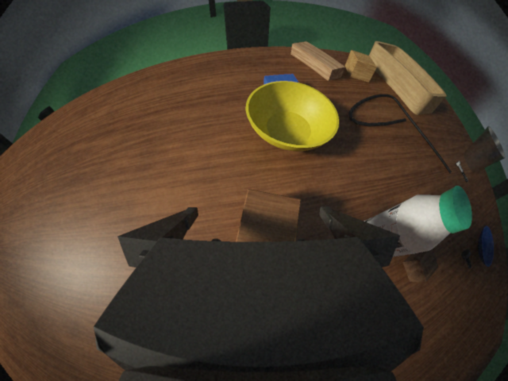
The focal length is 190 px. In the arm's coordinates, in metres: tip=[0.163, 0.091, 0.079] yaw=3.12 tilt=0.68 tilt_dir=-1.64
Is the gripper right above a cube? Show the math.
Cube: pixel (268, 217)
Where the gripper would land if lowered straight down: (258, 217)
Error right in the picture ≈ 0.008 m
Error up in the picture ≈ 0.000 m
Picture right, in the arm's axes = (cos(yaw), sin(yaw)) = (cos(3.12), sin(3.12)) = (-1.000, 0.022)
Picture up, in the arm's axes = (-sin(yaw), cos(yaw)) = (-0.022, -1.000)
Move = error right · picture right + error up · picture up = 0.008 · (-1.000, 0.022) + 0.000 · (-0.022, -1.000) = (-0.008, 0.000) m
New position = tip + move = (0.163, 0.091) + (-0.008, 0.000) = (0.155, 0.091) m
Length of the move = √((-0.008)² + 0.000²) = 0.008 m
Lined up (within 0.02 m)? 0.008 < 0.02, so yes
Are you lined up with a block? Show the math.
Block: pixel (317, 60)
Where the gripper would land if lowered straight down: (258, 217)
Error right in the picture ≈ 0.114 m
Error up in the picture ≈ 0.292 m
Picture right, in the arm's axes = (cos(yaw), sin(yaw)) = (cos(3.12), sin(3.12)) = (-1.000, 0.022)
Picture up, in the arm's axes = (-sin(yaw), cos(yaw)) = (-0.022, -1.000)
Move = error right · picture right + error up · picture up = 0.114 · (-1.000, 0.022) + 0.292 · (-0.022, -1.000) = (-0.120, -0.289) m
New position = tip + move = (0.163, 0.091) + (-0.120, -0.289) = (0.043, -0.198) m
Length of the move = √((-0.120)² + (-0.289)²) = 0.313 m
Lined up (within 0.02 m)? 0.313 ≥ 0.02, so no
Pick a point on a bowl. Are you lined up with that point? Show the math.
Bowl: pixel (292, 115)
Where the gripper would land if lowered straight down: (258, 217)
Error right in the picture ≈ 0.051 m
Error up in the picture ≈ 0.155 m
Picture right, in the arm's axes = (cos(yaw), sin(yaw)) = (cos(3.12), sin(3.12)) = (-1.000, 0.022)
Picture up, in the arm's axes = (-sin(yaw), cos(yaw)) = (-0.022, -1.000)
Move = error right · picture right + error up · picture up = 0.051 · (-1.000, 0.022) + 0.155 · (-0.022, -1.000) = (-0.054, -0.154) m
New position = tip + move = (0.163, 0.091) + (-0.054, -0.154) = (0.109, -0.063) m
Length of the move = √((-0.054)² + (-0.154)²) = 0.163 m
Lined up (within 0.02 m)? 0.163 ≥ 0.02, so no
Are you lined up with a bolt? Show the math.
Bolt: pixel (457, 165)
Where the gripper would land if lowered straight down: (258, 217)
Error right in the picture ≈ 0.424 m
Error up in the picture ≈ 0.099 m
Picture right, in the arm's axes = (cos(yaw), sin(yaw)) = (cos(3.12), sin(3.12)) = (-1.000, 0.022)
Picture up, in the arm's axes = (-sin(yaw), cos(yaw)) = (-0.022, -1.000)
Move = error right · picture right + error up · picture up = 0.424 · (-1.000, 0.022) + 0.099 · (-0.022, -1.000) = (-0.426, -0.090) m
New position = tip + move = (0.163, 0.091) + (-0.426, -0.090) = (-0.263, 0.001) m
Length of the move = √((-0.426)² + (-0.090)²) = 0.435 m
Lined up (within 0.02 m)? 0.435 ≥ 0.02, so no
